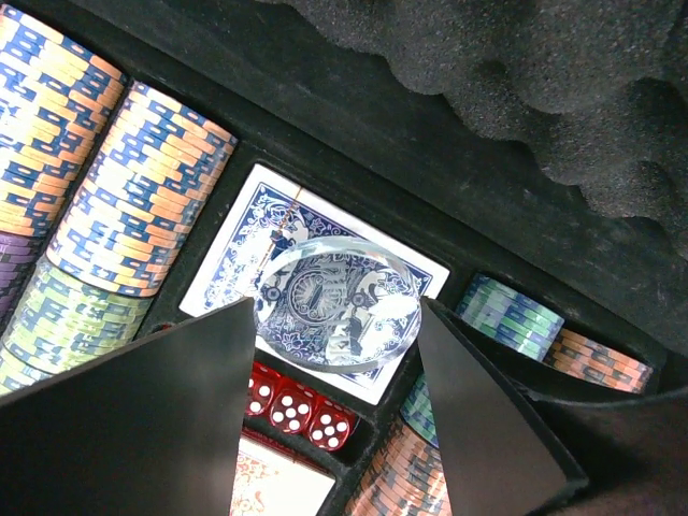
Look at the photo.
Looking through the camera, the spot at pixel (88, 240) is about 5.4 inches away.
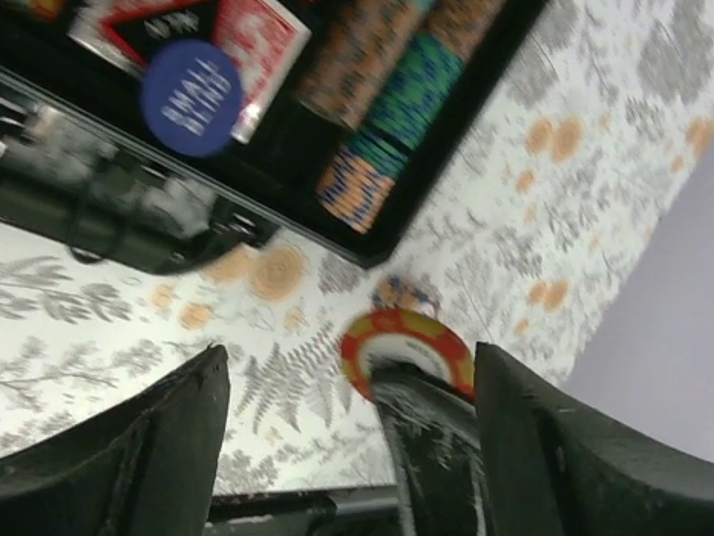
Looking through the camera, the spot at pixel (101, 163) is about 10.4 inches away.
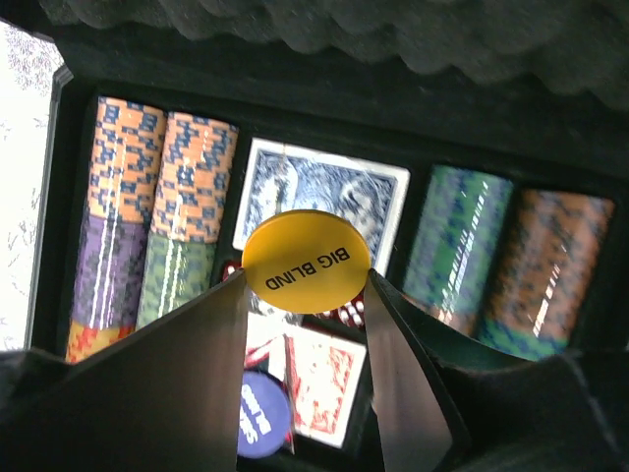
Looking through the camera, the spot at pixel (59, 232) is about 9.2 inches away.
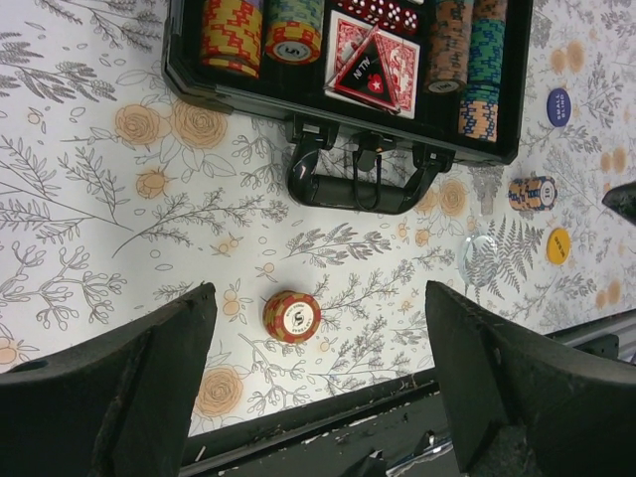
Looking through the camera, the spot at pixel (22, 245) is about 9.1 inches away.
